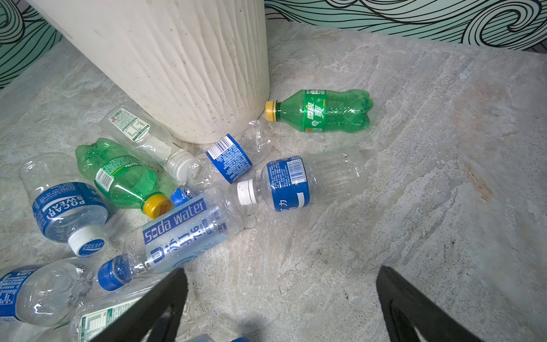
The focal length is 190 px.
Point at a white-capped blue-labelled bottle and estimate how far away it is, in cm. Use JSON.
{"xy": [297, 181], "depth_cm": 22.7}
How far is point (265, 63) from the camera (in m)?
0.31
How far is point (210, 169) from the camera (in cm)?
25.2
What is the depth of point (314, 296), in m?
0.23
